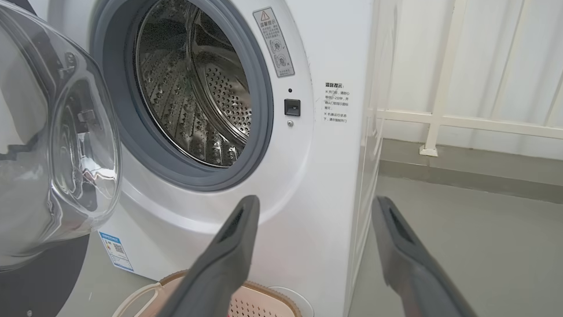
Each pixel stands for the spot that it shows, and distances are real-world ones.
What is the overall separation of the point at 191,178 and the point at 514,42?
1146mm

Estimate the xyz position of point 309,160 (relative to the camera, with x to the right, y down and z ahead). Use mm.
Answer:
(38, 4, 385)

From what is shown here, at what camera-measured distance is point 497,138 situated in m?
1.154

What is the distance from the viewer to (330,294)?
46.9 cm

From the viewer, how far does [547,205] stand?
924 millimetres

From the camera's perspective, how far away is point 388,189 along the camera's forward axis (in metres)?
1.078

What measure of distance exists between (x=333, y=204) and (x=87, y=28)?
473mm

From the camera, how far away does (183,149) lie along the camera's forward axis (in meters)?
0.625

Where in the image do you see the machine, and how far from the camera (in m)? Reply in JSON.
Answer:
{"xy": [330, 36], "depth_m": 0.318}

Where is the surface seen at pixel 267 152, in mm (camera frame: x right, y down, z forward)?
(-22, -7, 432)

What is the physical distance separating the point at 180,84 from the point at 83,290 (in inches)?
22.60

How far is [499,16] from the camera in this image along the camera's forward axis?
994mm

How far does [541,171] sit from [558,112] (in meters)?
0.239

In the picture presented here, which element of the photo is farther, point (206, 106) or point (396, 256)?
point (206, 106)

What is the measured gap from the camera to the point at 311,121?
1.246 feet

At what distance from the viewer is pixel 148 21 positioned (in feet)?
1.791

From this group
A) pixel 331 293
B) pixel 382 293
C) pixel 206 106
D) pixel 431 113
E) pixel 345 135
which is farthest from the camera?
pixel 431 113

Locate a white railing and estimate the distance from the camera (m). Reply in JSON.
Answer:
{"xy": [448, 66], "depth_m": 1.034}

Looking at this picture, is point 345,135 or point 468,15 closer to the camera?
point 345,135
